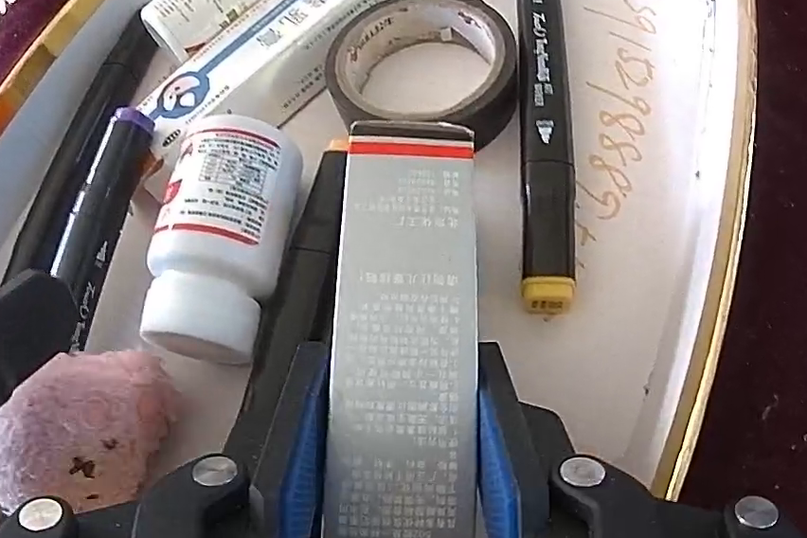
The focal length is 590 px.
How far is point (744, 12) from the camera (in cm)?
12.7
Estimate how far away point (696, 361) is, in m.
0.10
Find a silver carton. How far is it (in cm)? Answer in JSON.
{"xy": [402, 352], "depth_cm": 10.5}
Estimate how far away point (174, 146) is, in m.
0.17
